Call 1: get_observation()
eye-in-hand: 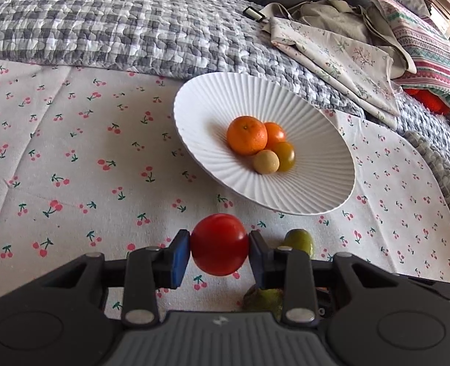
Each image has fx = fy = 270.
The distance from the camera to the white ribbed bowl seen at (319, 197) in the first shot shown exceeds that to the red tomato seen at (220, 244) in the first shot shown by 11.7 centimeters.
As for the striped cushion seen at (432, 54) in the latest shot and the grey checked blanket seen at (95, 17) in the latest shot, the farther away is the striped cushion.
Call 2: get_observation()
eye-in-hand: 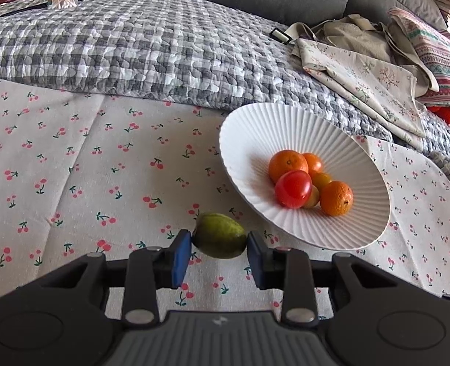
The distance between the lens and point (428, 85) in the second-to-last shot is 51.6 centimeters.
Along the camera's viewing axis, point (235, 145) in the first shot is 27.8 centimeters out.
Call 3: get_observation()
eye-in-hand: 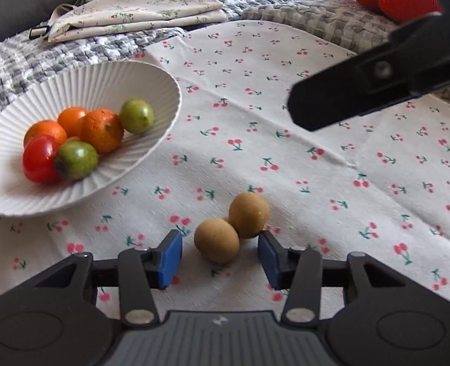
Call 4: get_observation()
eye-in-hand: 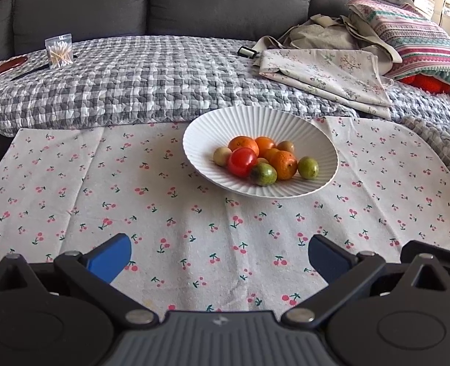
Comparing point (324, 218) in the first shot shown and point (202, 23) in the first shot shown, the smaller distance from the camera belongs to point (324, 218) in the first shot shown.
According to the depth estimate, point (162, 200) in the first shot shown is 23.2 centimeters from the camera.
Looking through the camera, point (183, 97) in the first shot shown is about 27.2 centimeters away.
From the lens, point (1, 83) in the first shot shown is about 24.8 centimeters away.
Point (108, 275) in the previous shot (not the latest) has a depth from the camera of 9.0 centimeters.
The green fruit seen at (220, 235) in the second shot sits 14.4 centimeters from the camera.
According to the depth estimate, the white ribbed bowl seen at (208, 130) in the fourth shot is 39.9 centimeters from the camera.
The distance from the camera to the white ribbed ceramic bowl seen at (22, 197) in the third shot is 16.1 centimeters.
